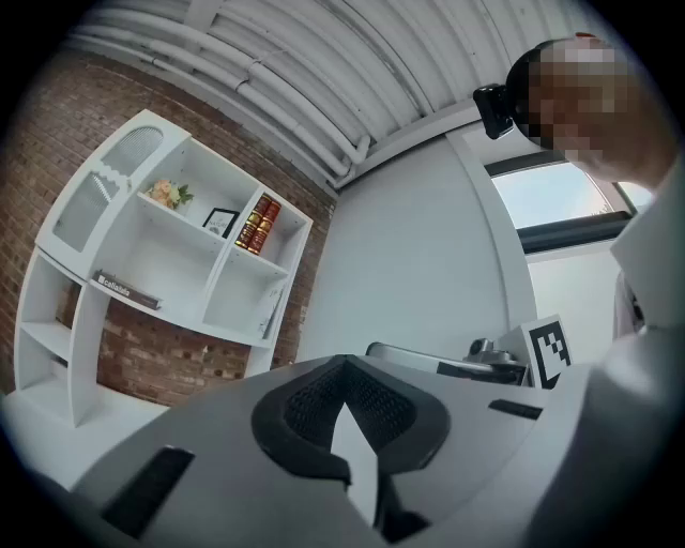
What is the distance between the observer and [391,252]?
2.743 ft

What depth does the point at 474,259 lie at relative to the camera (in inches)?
21.20

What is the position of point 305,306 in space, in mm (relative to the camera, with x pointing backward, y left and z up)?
(-1082, 257, -228)

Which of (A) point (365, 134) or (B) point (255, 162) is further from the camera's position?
(A) point (365, 134)

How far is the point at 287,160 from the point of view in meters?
1.142

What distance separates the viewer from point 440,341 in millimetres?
517

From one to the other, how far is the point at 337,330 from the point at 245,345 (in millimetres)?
516

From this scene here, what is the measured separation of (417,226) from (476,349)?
2.528ft

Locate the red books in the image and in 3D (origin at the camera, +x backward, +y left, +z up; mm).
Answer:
(255, 222), at (-603, 362, 213)

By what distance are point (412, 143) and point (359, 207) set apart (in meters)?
0.663

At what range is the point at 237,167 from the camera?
556mm

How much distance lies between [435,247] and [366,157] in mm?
1023

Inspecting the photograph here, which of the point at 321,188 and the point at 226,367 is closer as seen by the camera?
the point at 226,367

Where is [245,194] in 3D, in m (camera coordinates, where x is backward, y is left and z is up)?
(-0.687, 0.484, 0.396)

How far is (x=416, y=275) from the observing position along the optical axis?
687 millimetres

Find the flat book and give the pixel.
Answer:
[126,288]

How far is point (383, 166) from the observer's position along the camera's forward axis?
123.6 cm

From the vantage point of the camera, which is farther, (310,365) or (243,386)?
(310,365)

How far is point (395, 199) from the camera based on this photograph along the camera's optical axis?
0.976 m
